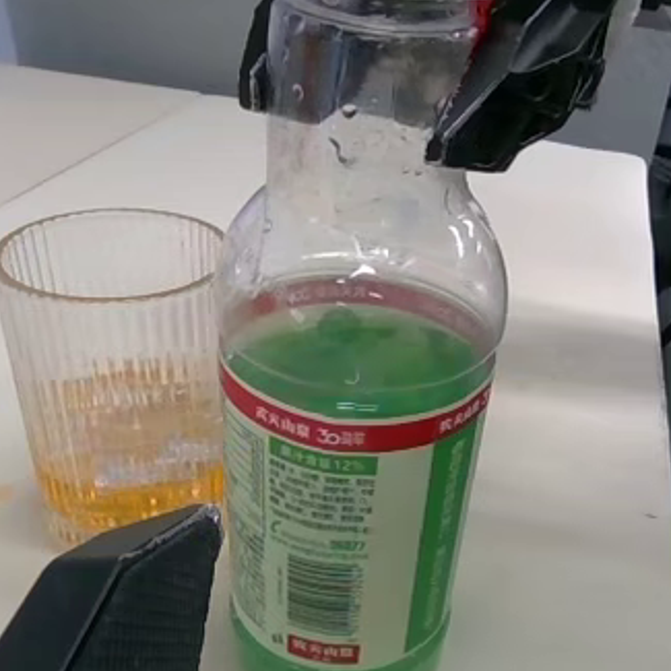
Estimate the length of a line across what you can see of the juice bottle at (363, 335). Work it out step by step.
Real span ≈ 6.0 cm
Edges: (221, 335), (500, 335)
Span in the image = 500 - 221 = 279 px
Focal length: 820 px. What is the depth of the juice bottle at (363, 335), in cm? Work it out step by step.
Depth = focal length * real span / span in the image = 820 * 6.0 / 279 = 17.6 cm
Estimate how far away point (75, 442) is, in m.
0.239
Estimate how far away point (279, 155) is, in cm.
16.4
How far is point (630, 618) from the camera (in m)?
0.267
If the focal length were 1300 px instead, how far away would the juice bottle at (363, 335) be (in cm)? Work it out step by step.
Depth = focal length * real span / span in the image = 1300 * 6.0 / 279 = 28.0 cm
